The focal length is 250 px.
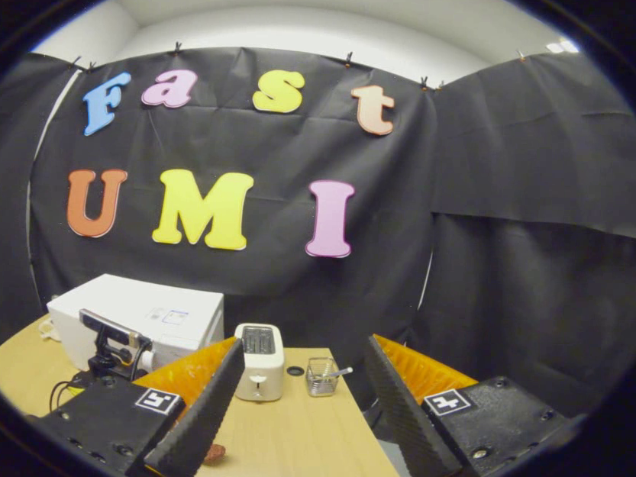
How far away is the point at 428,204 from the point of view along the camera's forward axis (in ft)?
3.172

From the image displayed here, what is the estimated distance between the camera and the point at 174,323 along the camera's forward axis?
0.404m

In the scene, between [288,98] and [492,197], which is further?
[288,98]

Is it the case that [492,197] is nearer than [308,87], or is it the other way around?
[492,197]

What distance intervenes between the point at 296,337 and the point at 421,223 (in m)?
0.734

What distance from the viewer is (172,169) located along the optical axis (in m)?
0.751

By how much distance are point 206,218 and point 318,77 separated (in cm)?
82.4

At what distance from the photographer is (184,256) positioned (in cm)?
78.7

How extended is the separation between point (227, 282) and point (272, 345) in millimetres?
380

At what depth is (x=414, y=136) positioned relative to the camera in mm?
931

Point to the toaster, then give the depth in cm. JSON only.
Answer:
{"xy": [259, 362], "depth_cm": 45.2}

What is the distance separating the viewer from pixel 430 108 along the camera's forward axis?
0.920 metres

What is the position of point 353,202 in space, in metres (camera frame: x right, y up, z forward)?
(0.132, 0.152, 0.898)

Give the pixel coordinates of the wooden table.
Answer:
[295,439]

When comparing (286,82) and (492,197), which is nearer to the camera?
(492,197)

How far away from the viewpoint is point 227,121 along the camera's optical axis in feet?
2.563

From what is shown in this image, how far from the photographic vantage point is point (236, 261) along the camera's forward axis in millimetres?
833

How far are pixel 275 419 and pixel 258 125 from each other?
41.27 inches

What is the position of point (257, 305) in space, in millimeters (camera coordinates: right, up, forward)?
(-220, -281, 851)
